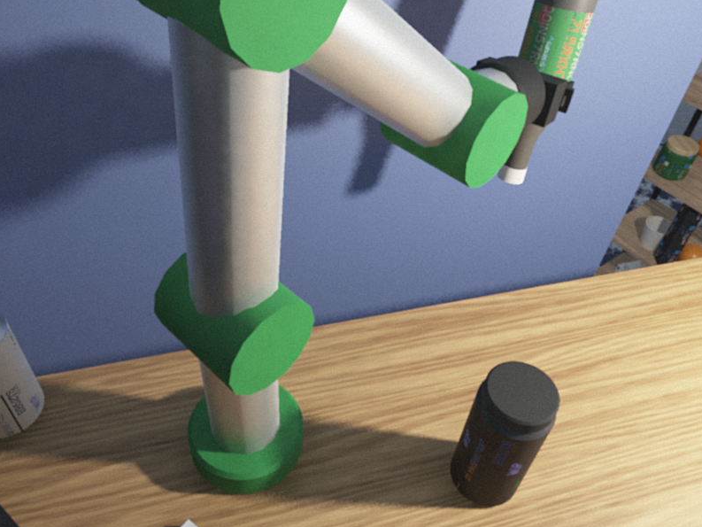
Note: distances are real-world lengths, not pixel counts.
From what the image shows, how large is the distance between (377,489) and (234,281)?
0.931 ft

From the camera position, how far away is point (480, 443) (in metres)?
0.509

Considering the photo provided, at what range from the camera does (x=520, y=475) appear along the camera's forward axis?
20.80 inches

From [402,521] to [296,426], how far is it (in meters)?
0.127

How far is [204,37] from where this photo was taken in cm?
29.1

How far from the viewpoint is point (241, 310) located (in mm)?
420

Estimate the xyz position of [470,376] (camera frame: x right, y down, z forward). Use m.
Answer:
(0.129, 0.123, 0.672)

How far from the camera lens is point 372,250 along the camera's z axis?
3.302 ft

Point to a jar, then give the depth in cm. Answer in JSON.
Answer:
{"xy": [504, 432], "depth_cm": 48.2}

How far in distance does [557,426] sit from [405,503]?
182 millimetres

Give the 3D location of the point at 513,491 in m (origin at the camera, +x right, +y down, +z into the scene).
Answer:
(0.145, 0.203, 0.554)

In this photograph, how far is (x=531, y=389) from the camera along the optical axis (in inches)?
19.30

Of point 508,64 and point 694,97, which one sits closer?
point 508,64

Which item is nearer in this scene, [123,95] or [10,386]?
[10,386]

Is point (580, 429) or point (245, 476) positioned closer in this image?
point (245, 476)

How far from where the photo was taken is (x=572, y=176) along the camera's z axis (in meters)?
1.016

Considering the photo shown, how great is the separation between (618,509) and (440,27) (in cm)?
56.5

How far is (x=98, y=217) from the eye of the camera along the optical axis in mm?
815
